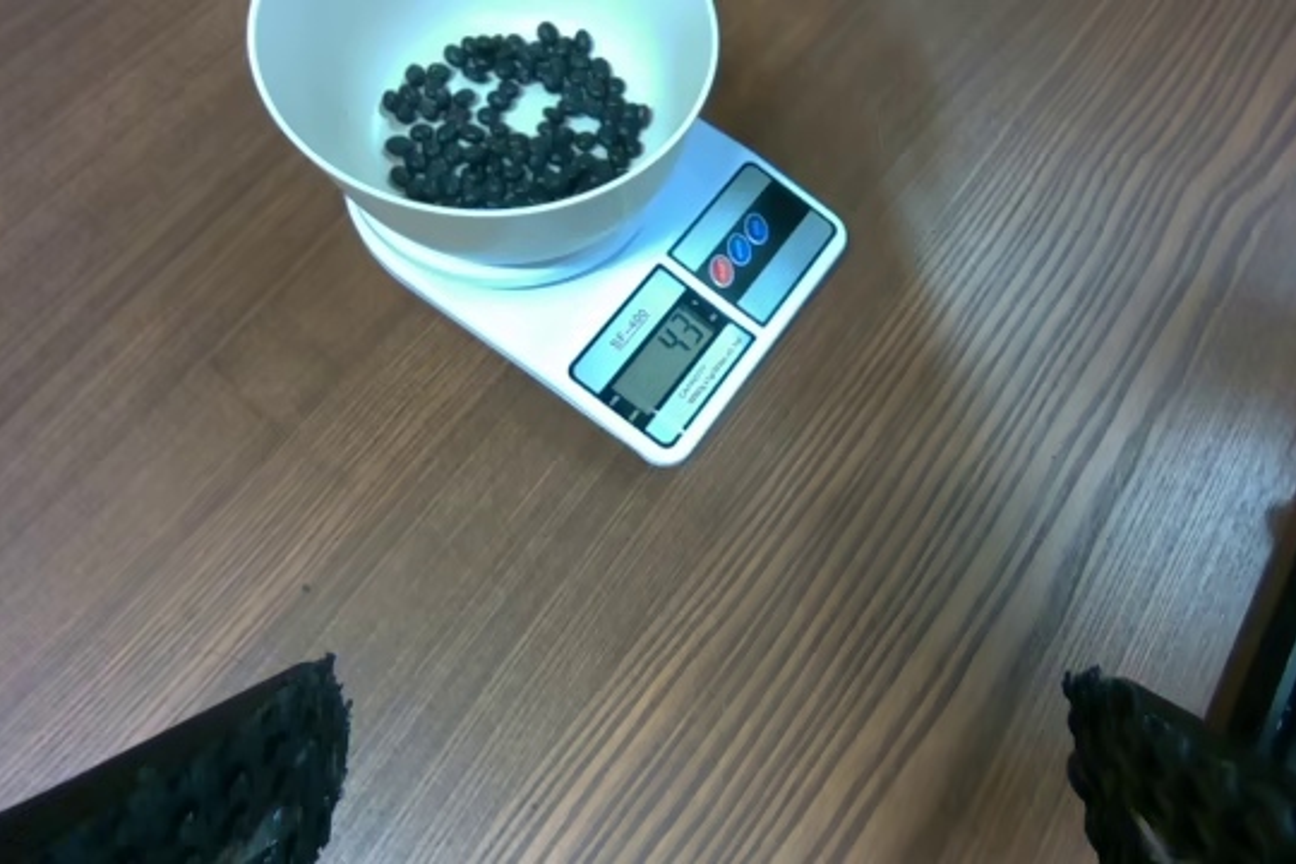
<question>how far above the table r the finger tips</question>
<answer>232 millimetres</answer>
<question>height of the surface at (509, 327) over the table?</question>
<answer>23 millimetres</answer>
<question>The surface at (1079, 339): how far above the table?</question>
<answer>0 millimetres</answer>
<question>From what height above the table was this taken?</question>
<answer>332 millimetres</answer>
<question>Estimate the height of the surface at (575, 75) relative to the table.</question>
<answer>45 millimetres</answer>
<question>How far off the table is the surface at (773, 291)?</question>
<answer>18 millimetres</answer>
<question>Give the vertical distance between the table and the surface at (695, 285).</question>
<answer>22 millimetres</answer>
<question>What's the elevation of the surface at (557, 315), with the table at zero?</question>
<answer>24 millimetres</answer>
